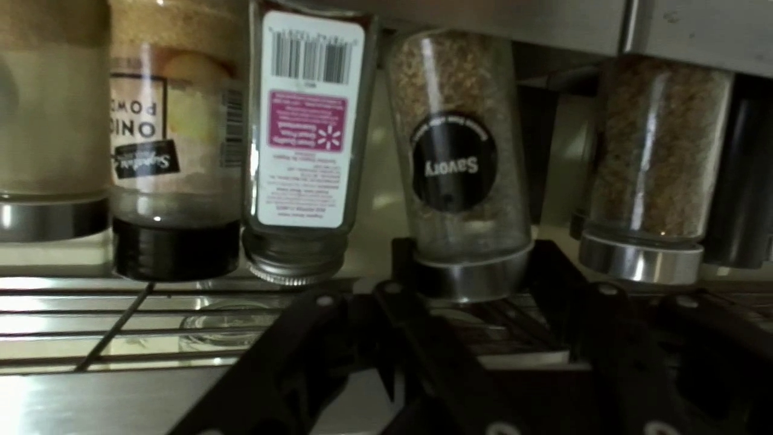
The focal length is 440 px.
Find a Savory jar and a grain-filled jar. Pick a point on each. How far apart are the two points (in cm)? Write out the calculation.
Savory jar: pixel (456, 151), depth ≈ 14.2 cm
Grain-filled jar: pixel (661, 151), depth ≈ 15.8 cm
Offset across the image ≈ 7.6 cm
Depth offset = 15.8 - 14.2 = 1.6 cm
Distance = √(offset across the image² + depth offset²) = √(7.6² + 1.6²) = 7.8 cm
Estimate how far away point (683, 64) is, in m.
0.15
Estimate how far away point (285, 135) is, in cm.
14.5
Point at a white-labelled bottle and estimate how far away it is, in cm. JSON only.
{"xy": [305, 121], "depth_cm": 14.4}
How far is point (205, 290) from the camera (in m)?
0.20
